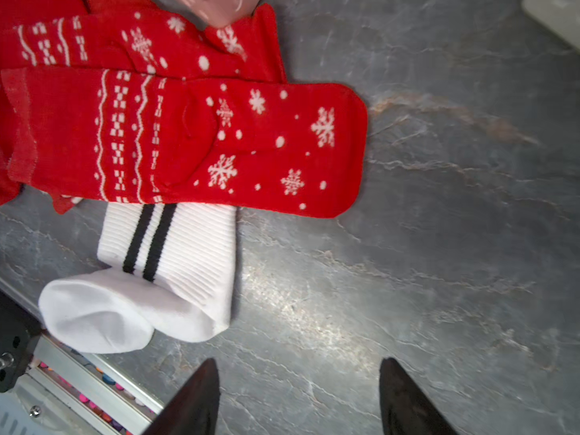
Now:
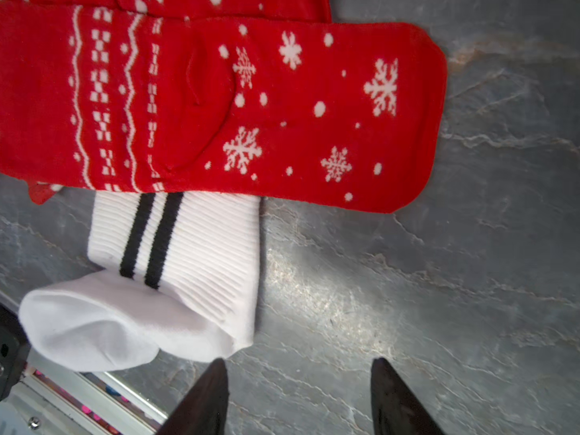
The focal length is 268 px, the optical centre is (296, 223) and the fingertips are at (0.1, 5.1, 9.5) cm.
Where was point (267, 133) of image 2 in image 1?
[241, 159]
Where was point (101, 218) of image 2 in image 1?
[110, 224]
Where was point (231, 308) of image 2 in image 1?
[212, 294]
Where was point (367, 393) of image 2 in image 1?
[323, 369]
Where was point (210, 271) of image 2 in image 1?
[196, 266]
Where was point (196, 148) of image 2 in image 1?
[188, 170]
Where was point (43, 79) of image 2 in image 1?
[76, 120]
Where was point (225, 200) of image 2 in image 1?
[209, 210]
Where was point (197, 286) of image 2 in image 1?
[185, 278]
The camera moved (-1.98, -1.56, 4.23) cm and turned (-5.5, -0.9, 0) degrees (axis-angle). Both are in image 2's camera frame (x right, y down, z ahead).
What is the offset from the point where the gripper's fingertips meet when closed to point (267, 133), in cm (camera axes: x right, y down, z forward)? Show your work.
In image 1: (241, 159)
Lens distortion: small
With the camera's turn undone = (241, 159) rotated by (5.5, 0.9, 0) degrees = (244, 131)
Parallax in x = 244 - 267 = -23 px
Pixels from centre = 244 - 296 = -52 px
Depth = (focal length · move right - pixels from centre · move ahead) / parallax = (268 · (-1.98) - (-52) · 4.23) / (-23) = (-530.64 - (-219.96)) / (-23) = -310.68 / (-23) = 13.5 cm
Right of the camera ≈ -1.5 cm
Down from the camera ≈ -4.2 cm
Offset = (right, down, depth) - fingertips = (-1.5, -4.2, 13.5) - (0.1, 5.1, 9.5) = (-1.6, -9.3, 4.0) cm
Between the fingers? no
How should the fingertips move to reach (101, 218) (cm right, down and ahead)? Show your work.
In image 1: (110, 224)
Lens distortion: small
With the camera's turn undone = (110, 224) rotated by (5.5, 0.9, 0) degrees = (115, 198)
Parallax in y = 198 - 218 = -20 px
Pixels from centre = 198 - 223 = -25 px
Depth = (focal length · move down - pixels from centre · move ahead) / parallax = (268 · (-1.56) - (-25) · 4.23) / (-20) = (-418.08 - (-105.75)) / (-20) = -312.33 / (-20) = 15.6 cm
Right of the camera = (x - centre x) · depth / focal length = (101 - 296) · 15.6 / 268 = -11.4 cm
Down from the camera = (y - centre y) · depth / focal length = (218 - 223) · 15.6 / 268 = -0.3 cm
Offset = (right, down, depth) - fingertips = (-11.4, -0.3, 15.6) - (0.1, 5.1, 9.5) = (-11.5, -5.4, 6.1) cm
Between the fingers? no
